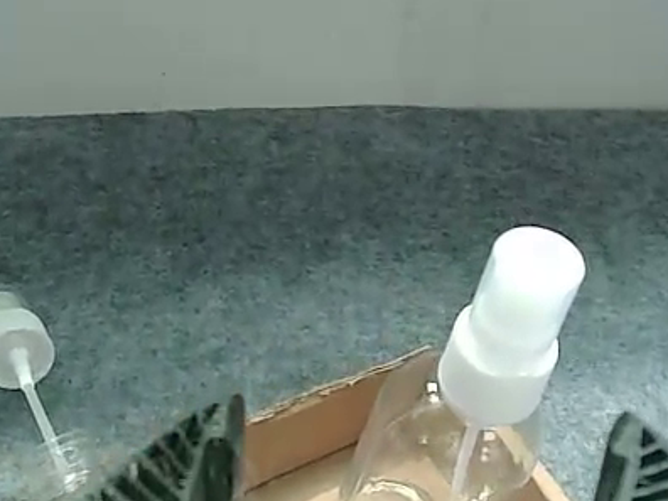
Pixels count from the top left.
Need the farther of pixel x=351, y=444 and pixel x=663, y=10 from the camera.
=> pixel x=663, y=10
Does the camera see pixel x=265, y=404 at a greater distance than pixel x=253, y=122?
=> no
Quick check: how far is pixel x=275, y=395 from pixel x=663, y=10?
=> 27.7 centimetres
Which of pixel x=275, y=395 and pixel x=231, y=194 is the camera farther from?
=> pixel x=231, y=194
